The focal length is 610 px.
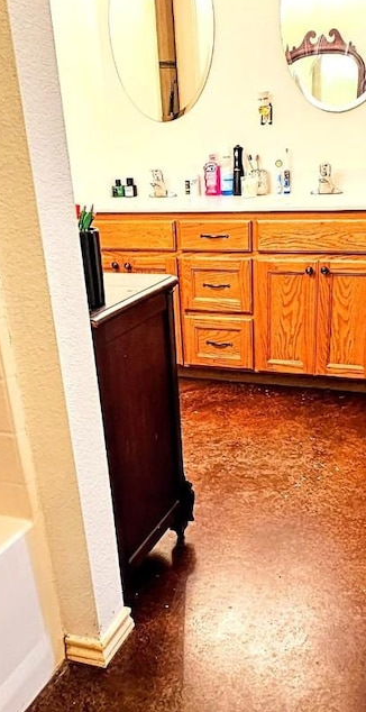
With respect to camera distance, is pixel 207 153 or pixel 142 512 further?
pixel 207 153

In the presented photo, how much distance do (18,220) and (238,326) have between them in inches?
69.3

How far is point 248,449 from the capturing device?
2.34 m

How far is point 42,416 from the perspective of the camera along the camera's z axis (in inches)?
47.7

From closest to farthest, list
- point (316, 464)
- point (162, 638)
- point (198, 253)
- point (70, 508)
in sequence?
point (70, 508)
point (162, 638)
point (316, 464)
point (198, 253)

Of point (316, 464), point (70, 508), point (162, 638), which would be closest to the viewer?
point (70, 508)

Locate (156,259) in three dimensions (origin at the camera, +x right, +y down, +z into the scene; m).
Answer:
(-0.12, -0.44, 2.76)

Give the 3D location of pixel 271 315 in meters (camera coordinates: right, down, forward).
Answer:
(0.38, -0.18, 2.67)

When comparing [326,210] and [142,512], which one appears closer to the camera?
[142,512]

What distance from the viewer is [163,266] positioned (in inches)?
109

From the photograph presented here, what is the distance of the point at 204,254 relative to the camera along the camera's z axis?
2.67m

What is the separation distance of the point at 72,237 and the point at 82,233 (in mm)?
118

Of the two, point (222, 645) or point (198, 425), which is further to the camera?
point (198, 425)

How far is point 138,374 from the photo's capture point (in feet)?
4.94

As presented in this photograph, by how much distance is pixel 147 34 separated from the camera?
2914 mm

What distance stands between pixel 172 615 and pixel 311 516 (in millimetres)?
582

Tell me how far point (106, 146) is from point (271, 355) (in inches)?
56.7

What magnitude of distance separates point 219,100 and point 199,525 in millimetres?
2001

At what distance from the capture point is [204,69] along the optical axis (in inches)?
112

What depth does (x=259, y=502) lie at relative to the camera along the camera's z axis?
202 cm

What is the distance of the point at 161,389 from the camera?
1638 mm

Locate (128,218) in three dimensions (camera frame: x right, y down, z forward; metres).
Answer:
(-0.25, -0.63, 2.74)

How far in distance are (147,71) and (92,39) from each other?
1.11 feet
